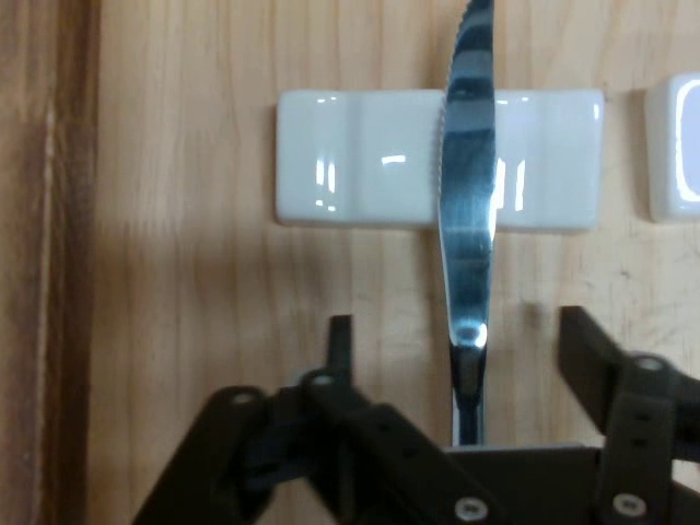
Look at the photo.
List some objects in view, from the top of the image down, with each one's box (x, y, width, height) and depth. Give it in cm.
silver table knife: [439, 0, 56, 444], 20.5 cm
white ceramic dish: [645, 73, 55, 149], 20.2 cm
white ceramic dish: [277, 90, 327, 141], 21.3 cm

